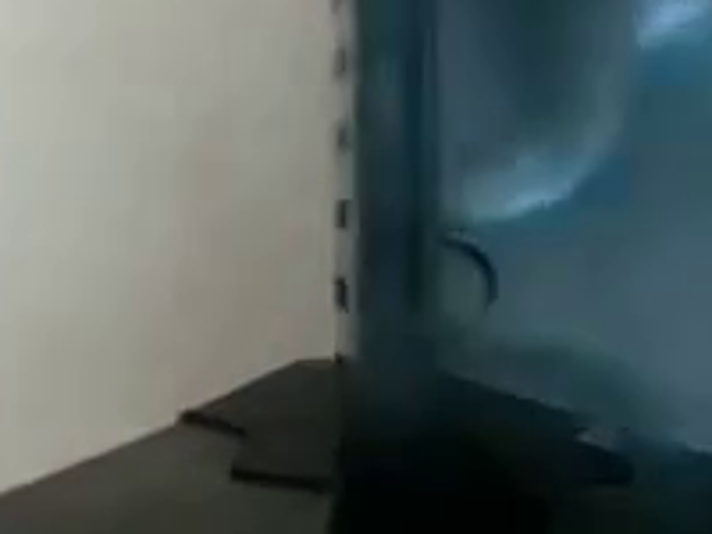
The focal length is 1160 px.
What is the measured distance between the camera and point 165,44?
0.484 ft

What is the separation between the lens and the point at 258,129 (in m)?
0.15

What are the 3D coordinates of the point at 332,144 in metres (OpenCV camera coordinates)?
(-0.003, -0.016, 0.149)

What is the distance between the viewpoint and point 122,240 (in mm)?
147

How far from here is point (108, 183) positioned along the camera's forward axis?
146 mm

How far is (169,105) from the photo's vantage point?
0.15m

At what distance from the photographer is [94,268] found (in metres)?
0.15

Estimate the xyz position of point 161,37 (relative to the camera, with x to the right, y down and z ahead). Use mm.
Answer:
(-26, -30, 147)

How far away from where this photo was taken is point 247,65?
14.9 cm

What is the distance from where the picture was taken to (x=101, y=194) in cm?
14.6

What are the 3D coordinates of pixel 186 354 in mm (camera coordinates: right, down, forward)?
(-22, 11, 148)

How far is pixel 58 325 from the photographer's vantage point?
14.6 centimetres
